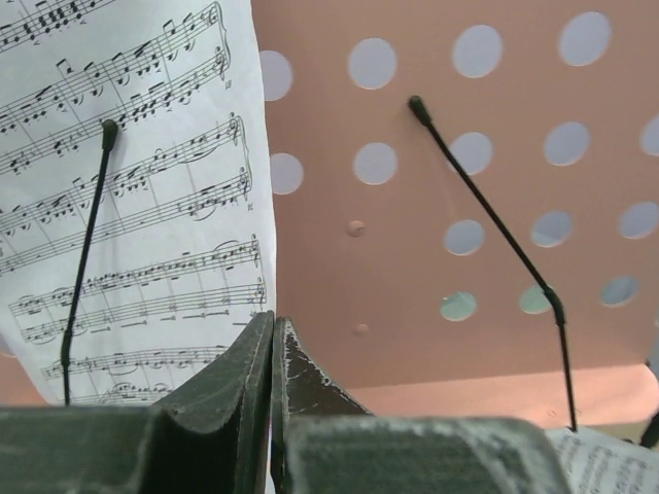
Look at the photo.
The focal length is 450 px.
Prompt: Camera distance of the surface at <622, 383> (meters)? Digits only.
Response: 0.268

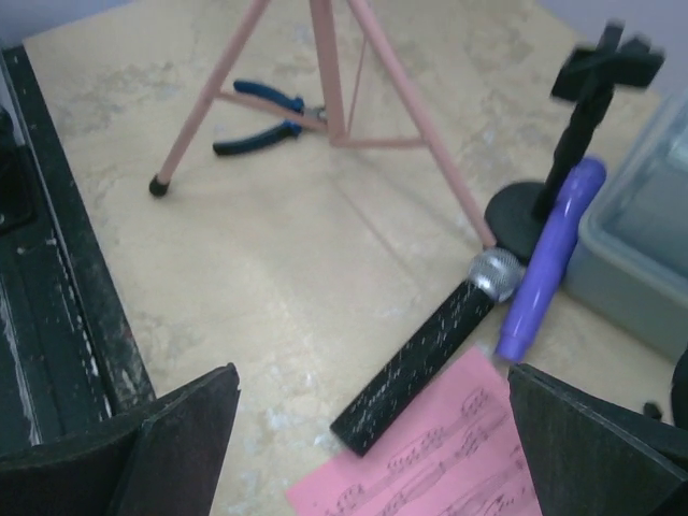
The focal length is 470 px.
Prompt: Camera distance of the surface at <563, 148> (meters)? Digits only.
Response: 0.391

